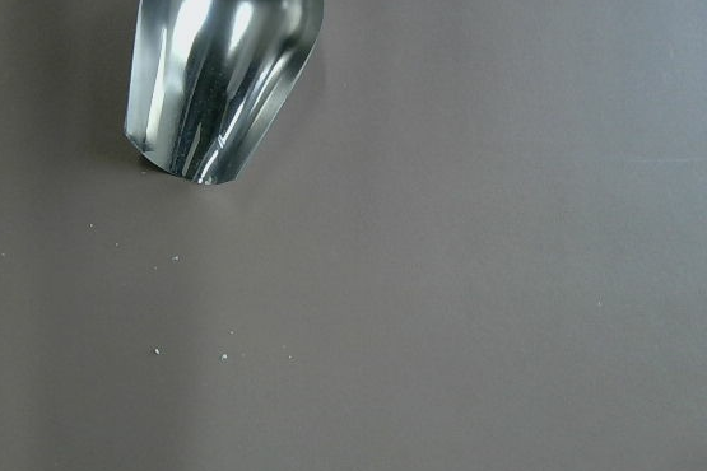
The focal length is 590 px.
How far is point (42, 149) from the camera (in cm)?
34.6
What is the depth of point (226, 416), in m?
0.344
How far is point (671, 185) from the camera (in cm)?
34.8
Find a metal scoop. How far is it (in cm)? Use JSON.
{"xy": [229, 13], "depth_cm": 32.4}
